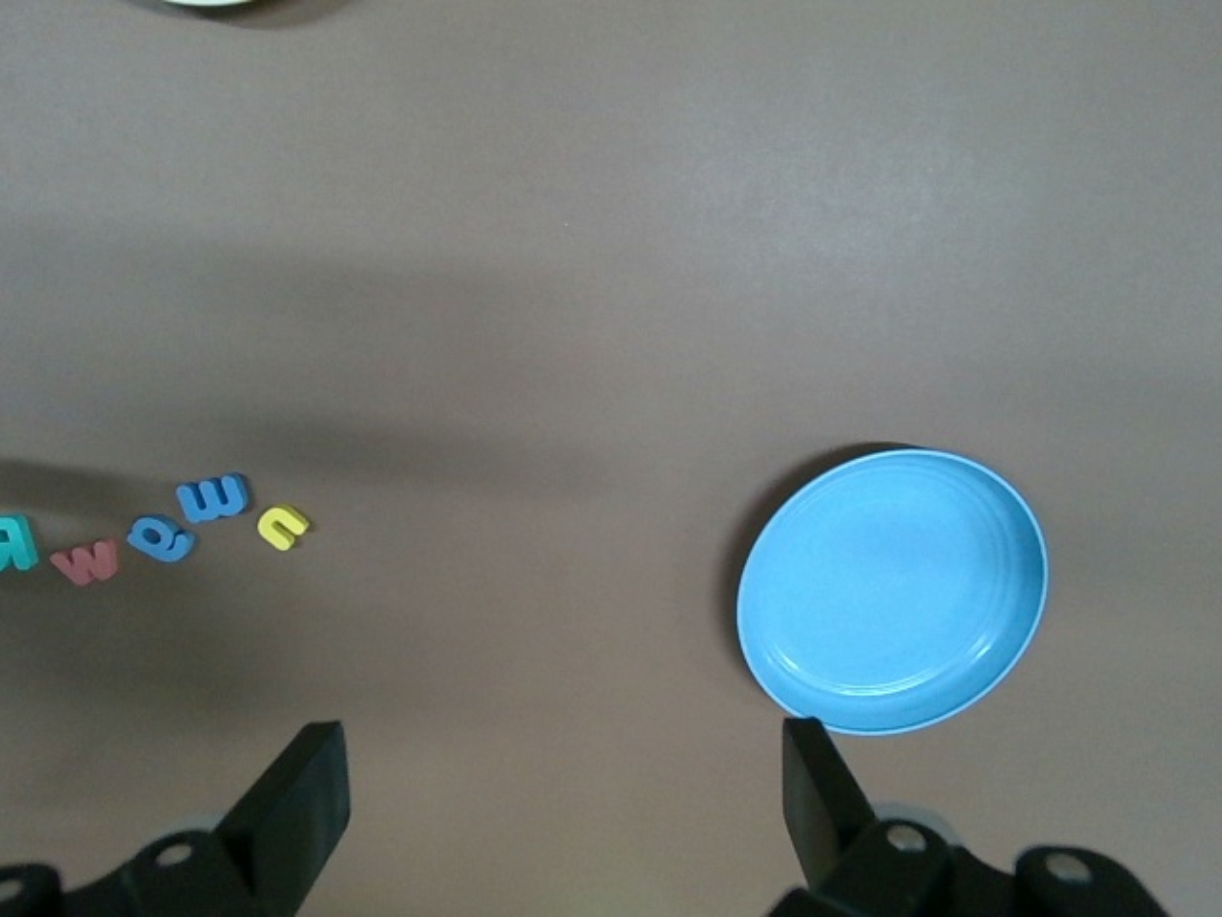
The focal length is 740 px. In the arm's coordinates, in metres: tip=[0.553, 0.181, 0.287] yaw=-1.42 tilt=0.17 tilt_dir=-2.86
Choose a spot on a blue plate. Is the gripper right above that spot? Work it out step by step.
Blue plate: at (892, 591)
Where the gripper would land: (581, 425)
Error right in the image ≈ 0.198 m
Error up in the image ≈ -0.113 m
Image right, in the arm's axes = (cos(yaw), sin(yaw)) = (cos(-1.42), sin(-1.42)) = (0.150, -0.989)
Image up, in the arm's axes = (-sin(yaw), cos(yaw)) = (0.989, 0.150)
Move = error right × image right + error up × image up = 0.198 × (0.150, -0.989) + (-0.113) × (0.989, 0.150) = (-0.082, -0.213) m
New position = tip + move = (0.553, 0.181) + (-0.082, -0.213) = (0.471, -0.032) m
Length of the move = √((-0.082)² + (-0.213)²) = 0.228 m
Lined up (within 0.02 m)? 0.228 ≥ 0.02, so no
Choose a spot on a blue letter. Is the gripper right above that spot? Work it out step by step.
Blue letter: at (155, 535)
Where the gripper would land: (581, 425)
Error right in the image ≈ -0.261 m
Error up in the image ≈ -0.062 m
Image right, in the arm's axes = (cos(yaw), sin(yaw)) = (cos(-1.42), sin(-1.42)) = (0.150, -0.989)
Image up, in the arm's axes = (-sin(yaw), cos(yaw)) = (0.989, 0.150)
Move = error right × image right + error up × image up = -0.261 × (0.150, -0.989) + (-0.062) × (0.989, 0.150) = (-0.100, 0.249) m
New position = tip + move = (0.553, 0.181) + (-0.100, 0.249) = (0.453, 0.430) m
Length of the move = √((-0.100)² + 0.249²) = 0.268 m
Lined up (within 0.02 m)? 0.268 ≥ 0.02, so no
